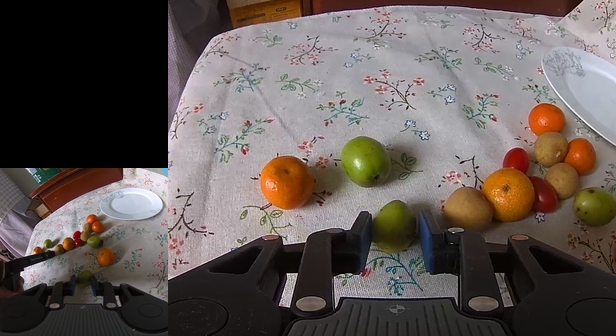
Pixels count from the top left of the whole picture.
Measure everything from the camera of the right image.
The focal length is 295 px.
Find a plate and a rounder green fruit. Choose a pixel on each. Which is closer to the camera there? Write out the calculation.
Plate: pixel (610, 104), depth: about 28.7 cm
Rounder green fruit: pixel (365, 161), depth: about 17.6 cm
Compare the depths: 17.6 < 28.7
Closer to the camera: rounder green fruit
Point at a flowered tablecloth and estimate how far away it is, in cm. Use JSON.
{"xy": [397, 72], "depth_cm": 27.8}
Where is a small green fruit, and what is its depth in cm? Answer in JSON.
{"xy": [394, 232], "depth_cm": 13.8}
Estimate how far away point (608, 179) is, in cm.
21.0
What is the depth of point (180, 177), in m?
0.171
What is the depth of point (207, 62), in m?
0.266
